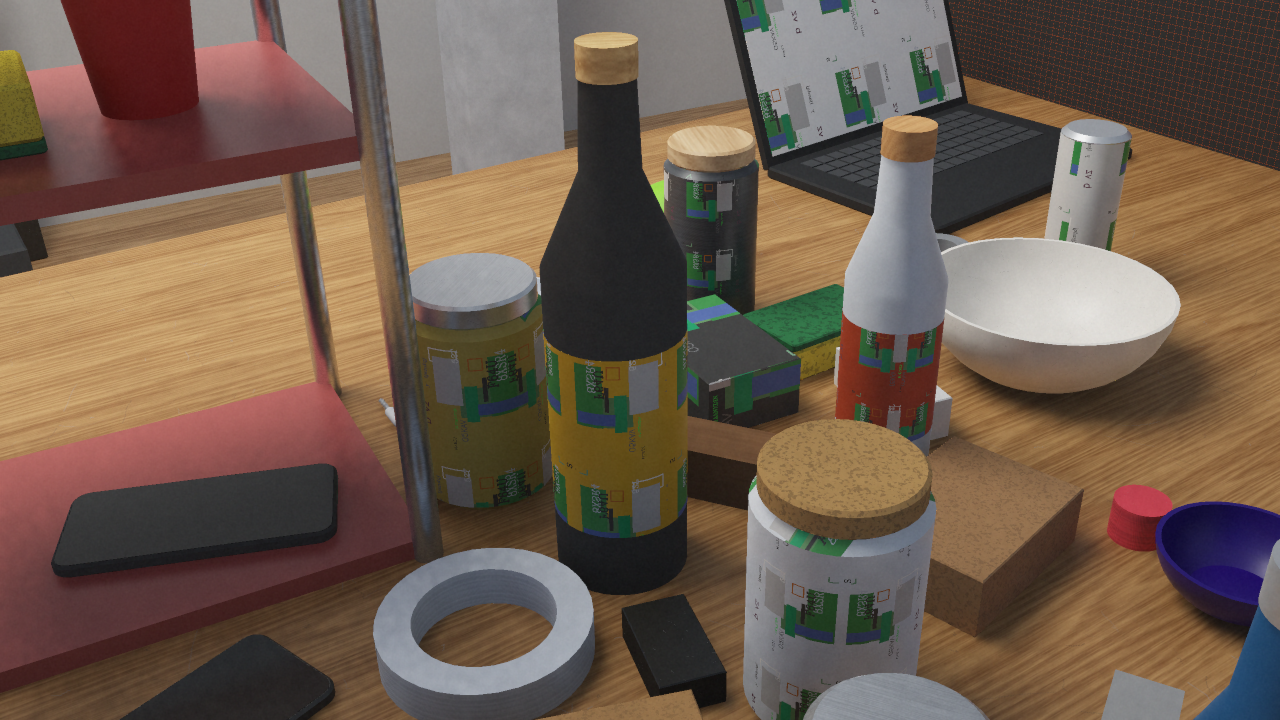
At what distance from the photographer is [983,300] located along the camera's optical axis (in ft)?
3.087

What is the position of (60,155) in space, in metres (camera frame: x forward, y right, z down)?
(0.568, -0.272, -0.096)

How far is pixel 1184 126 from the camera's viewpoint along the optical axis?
1.315m

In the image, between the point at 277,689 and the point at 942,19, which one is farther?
the point at 942,19

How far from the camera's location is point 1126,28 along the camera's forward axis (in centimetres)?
134.1

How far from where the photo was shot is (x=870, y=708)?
1.480 ft

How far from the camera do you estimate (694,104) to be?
3548mm

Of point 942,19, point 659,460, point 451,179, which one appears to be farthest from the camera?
point 942,19

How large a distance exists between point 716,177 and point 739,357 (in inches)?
5.47

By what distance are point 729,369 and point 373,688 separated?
0.319 m

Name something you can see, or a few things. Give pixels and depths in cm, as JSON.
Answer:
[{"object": "bowl", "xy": [1053, 310], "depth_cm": 93.7}]

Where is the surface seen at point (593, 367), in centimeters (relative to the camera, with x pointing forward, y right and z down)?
(60.8, -2.3, 0.4)

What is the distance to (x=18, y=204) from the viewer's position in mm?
526

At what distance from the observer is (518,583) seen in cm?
66.4

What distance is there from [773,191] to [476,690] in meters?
0.745

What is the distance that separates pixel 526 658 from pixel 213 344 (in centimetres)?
47.5

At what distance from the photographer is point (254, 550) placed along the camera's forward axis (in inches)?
27.40

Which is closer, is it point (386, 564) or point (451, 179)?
point (386, 564)
